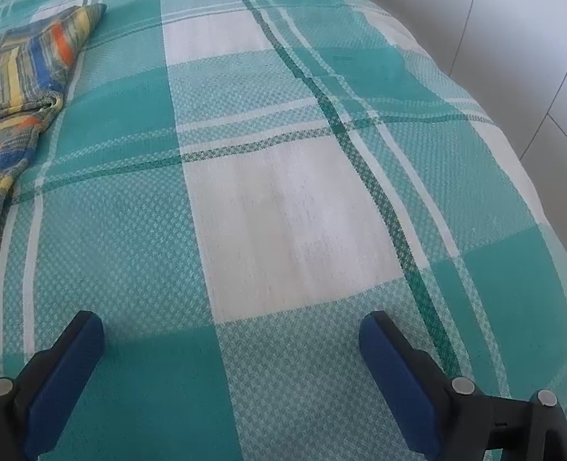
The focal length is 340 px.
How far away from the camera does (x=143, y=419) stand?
0.091 meters

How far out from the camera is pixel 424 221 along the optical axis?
0.461 feet

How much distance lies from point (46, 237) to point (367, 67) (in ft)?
0.710

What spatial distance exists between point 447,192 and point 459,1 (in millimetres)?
1072

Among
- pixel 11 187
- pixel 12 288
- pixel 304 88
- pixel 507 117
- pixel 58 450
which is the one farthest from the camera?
pixel 507 117

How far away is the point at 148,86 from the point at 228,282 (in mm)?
141

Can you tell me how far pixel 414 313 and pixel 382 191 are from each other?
0.056 m

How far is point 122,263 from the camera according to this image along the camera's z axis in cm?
12.0

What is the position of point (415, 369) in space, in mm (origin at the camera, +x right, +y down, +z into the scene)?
(36, 36, 79)

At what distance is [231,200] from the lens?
5.50 inches

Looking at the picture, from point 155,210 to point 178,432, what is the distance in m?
0.088

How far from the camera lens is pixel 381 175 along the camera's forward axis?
0.152 metres

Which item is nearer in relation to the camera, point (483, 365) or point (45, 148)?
point (483, 365)

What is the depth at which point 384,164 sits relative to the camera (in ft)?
0.511

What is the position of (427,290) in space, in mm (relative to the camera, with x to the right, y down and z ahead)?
(57, 23, 124)

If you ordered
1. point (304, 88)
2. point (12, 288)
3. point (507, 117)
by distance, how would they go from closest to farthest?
point (12, 288)
point (304, 88)
point (507, 117)

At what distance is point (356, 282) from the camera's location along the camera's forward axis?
0.407 feet

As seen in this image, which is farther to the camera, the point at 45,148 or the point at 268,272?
the point at 45,148

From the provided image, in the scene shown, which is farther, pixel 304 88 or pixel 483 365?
pixel 304 88

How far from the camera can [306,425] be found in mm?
97

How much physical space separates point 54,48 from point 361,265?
29.3cm

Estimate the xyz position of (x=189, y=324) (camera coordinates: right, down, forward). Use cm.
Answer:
(-3.2, 3.3, 11.0)

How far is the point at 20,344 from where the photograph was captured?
96 millimetres
